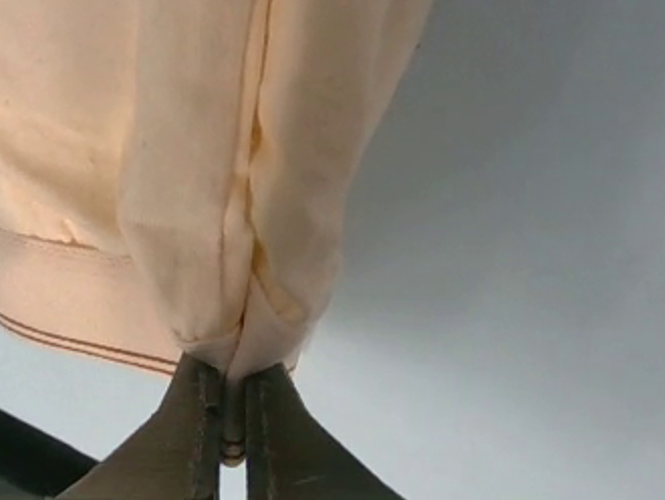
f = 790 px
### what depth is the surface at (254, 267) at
11.2 centimetres

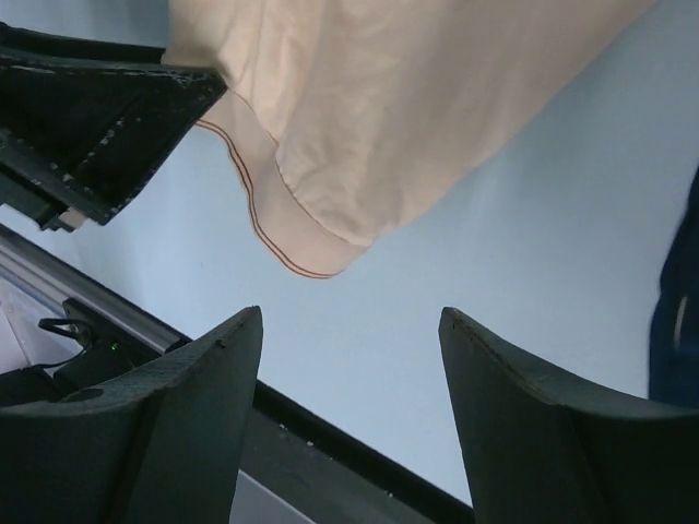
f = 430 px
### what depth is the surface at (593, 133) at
16.1 centimetres

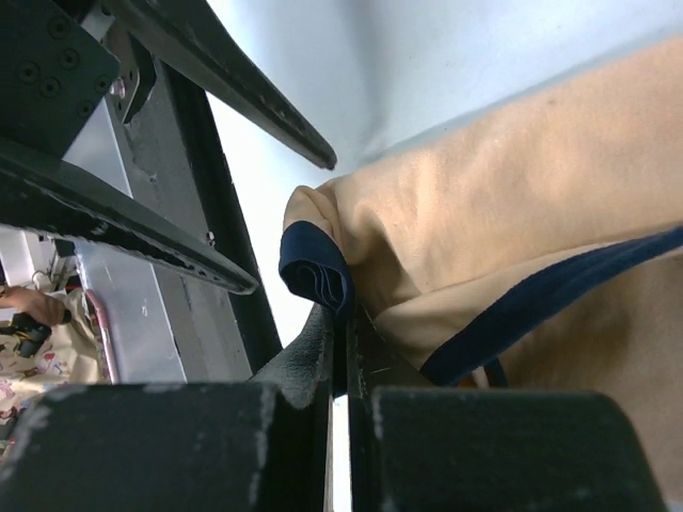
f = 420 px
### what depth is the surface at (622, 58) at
8.7 centimetres

